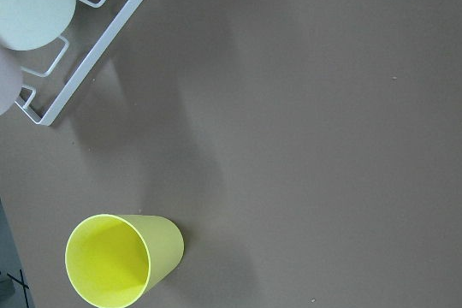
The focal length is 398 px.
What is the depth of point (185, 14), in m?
0.37
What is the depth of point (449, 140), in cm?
32.9
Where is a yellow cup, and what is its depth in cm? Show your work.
Location: (119, 259)
Edge pixels: (65, 261), (179, 263)
Size in the image = sqrt((179 - 65)**2 + (263 - 261)**2) = 114 px
Actual size ~ 9.7 cm
Depth = focal length * actual size / size in the image = 398 * 9.7 / 114 = 33.9 cm
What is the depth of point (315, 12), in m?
0.35
